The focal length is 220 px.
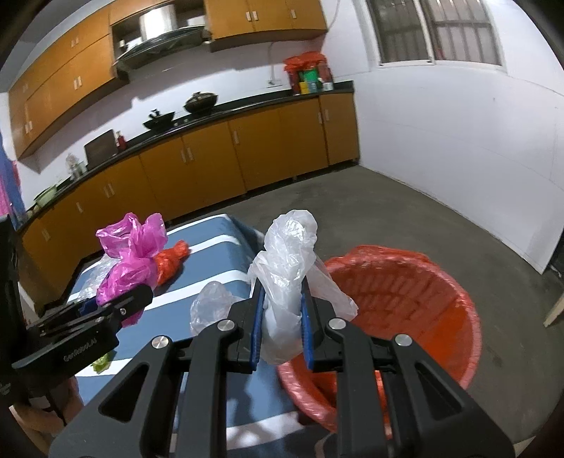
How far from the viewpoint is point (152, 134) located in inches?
67.67

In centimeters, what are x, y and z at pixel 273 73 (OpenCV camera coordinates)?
(-8.3, -160.8, 182.2)

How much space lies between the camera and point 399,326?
13.89 inches

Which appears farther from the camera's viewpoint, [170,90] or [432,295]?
[170,90]

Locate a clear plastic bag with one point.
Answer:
[287, 260]

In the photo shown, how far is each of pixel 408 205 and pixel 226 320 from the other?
1.518 metres

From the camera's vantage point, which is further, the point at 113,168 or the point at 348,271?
the point at 113,168

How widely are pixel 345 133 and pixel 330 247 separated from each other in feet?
4.060

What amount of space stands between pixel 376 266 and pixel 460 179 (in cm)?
123.2

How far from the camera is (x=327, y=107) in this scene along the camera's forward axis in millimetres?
1639

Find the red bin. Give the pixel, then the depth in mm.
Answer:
[405, 299], 327 mm

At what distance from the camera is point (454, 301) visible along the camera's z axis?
0.227 metres

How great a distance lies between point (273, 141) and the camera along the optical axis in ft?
5.466

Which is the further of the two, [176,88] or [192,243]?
[176,88]

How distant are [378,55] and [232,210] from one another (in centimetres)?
179.4

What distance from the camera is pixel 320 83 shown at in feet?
5.693

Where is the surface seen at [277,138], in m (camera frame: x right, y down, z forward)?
(-0.031, -0.738, 1.664)

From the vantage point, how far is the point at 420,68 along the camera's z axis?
0.890 metres

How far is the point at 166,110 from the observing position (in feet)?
5.476
